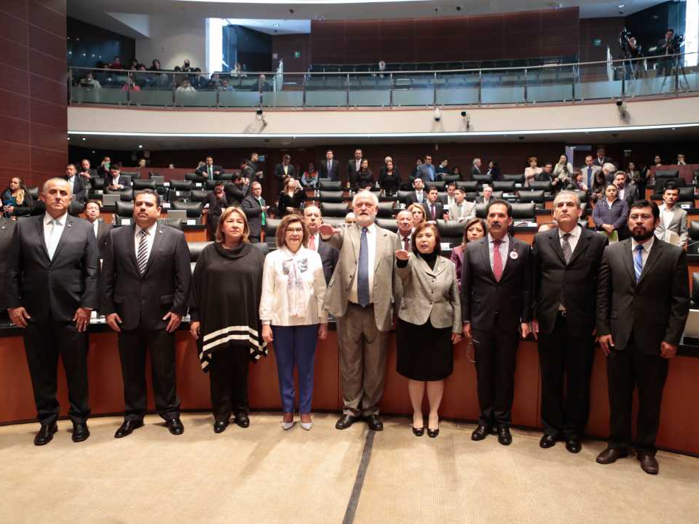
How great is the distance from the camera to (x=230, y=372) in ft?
10.7

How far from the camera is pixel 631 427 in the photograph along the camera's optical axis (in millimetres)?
2904

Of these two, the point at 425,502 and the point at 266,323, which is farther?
the point at 266,323

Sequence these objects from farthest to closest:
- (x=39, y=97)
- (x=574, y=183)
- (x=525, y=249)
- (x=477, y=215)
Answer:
1. (x=39, y=97)
2. (x=574, y=183)
3. (x=477, y=215)
4. (x=525, y=249)

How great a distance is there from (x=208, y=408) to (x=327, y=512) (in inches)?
62.5

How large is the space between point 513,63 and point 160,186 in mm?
10521

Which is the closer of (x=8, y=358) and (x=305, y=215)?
(x=8, y=358)

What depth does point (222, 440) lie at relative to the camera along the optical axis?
3056 mm

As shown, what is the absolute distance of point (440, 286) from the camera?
3.05m

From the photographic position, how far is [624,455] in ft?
9.16

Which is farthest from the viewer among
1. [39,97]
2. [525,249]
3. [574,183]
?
[39,97]

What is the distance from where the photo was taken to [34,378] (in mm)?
3053

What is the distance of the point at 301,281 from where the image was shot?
318cm

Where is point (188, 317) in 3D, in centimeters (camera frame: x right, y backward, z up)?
(-112, -349, -39)

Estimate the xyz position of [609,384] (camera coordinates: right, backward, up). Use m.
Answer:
(1.49, -2.80, -0.70)

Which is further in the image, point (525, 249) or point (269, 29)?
point (269, 29)

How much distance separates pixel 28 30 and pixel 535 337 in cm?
1283

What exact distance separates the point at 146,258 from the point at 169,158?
14.3 meters

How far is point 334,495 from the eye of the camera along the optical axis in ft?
7.91

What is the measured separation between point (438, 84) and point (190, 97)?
6.63 metres

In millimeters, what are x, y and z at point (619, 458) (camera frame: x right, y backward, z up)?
(1540, -2780, -1125)

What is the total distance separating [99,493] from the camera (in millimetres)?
2445

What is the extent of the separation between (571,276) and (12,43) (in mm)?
12538
